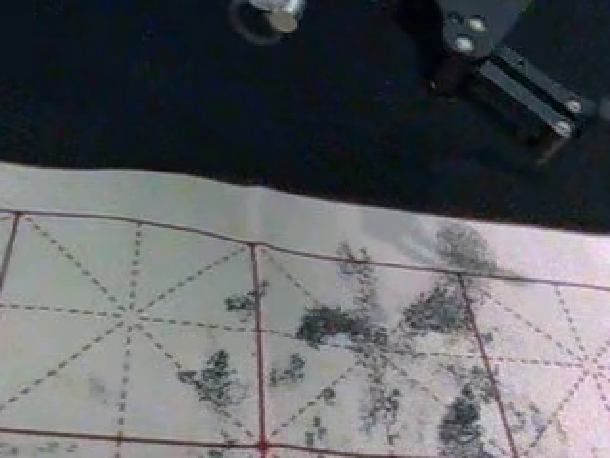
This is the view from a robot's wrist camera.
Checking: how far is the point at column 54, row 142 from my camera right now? 35.1 centimeters.
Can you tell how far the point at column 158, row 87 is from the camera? 40.2 centimeters.
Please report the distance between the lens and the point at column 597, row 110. 25.8 centimeters.
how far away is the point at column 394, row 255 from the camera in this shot 35.2 centimeters.
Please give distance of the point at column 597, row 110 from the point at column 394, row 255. 12.1 centimeters.
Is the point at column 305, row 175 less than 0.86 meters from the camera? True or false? True.
